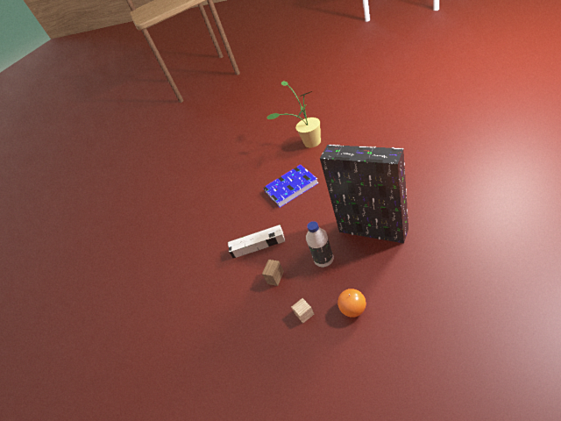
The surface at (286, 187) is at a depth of 135.3 cm.
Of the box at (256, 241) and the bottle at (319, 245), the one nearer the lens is the bottle.
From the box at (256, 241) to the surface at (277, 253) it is 7.9 cm.
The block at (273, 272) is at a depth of 106.4 cm.
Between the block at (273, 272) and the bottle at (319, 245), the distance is 16.0 cm.
